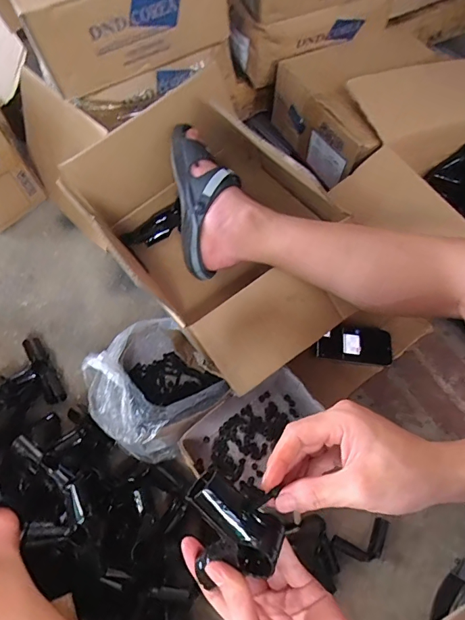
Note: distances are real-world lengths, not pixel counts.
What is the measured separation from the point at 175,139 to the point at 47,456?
0.514 metres

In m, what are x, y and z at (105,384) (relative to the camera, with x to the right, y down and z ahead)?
(-0.200, 0.118, 0.653)

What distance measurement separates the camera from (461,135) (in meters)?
0.800

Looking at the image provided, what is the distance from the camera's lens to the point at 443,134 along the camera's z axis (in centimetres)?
79.4

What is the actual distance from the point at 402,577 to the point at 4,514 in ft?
1.800

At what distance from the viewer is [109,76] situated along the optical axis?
0.717 meters

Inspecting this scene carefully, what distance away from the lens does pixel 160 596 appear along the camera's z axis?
0.544m

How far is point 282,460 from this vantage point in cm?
31.4

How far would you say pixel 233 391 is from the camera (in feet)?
2.097

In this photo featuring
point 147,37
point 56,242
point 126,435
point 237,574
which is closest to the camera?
point 237,574

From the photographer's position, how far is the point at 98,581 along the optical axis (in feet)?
1.751

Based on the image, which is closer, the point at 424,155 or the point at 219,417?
the point at 219,417

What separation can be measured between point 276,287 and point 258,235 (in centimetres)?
8.3

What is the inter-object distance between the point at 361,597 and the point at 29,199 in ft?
3.193

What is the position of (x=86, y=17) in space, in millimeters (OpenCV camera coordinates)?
(-222, -446, 633)

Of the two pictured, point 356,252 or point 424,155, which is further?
point 424,155

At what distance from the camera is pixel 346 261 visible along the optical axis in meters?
0.555

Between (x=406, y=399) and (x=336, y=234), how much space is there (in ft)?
1.147

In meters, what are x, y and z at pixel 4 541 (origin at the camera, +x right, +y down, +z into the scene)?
(-0.270, 0.274, 0.490)

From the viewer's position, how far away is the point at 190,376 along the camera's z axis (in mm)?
755

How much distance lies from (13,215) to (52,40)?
404 millimetres

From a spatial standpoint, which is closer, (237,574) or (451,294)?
(237,574)

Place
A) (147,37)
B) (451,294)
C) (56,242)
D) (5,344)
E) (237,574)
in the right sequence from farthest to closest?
(56,242)
(5,344)
(147,37)
(451,294)
(237,574)
